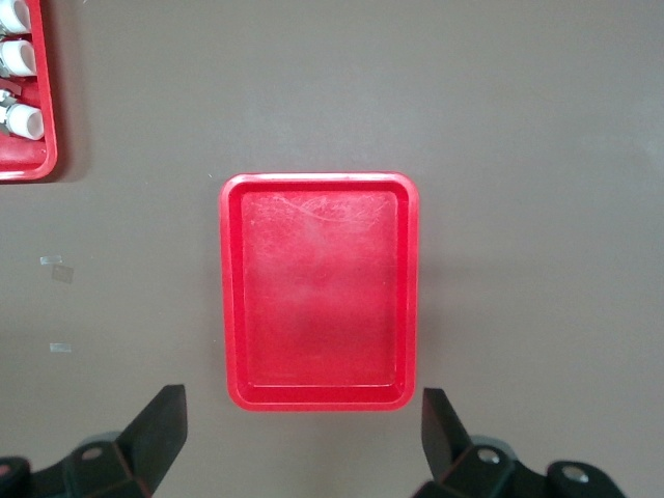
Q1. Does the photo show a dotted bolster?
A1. nope

Q2. Point to a red tray, then give the depth in inches. Write 'not visible' for anything that's not in the picture.
A2. (319, 292), 23 inches

Q3. What distance separates the point at (576, 94) from the camera, in inches? Answer in a sentence.
A3. It's roughly 21 inches from the lens.

Q4. is the point at (417, 80) closer than 9 inches to the camera
A4. nope

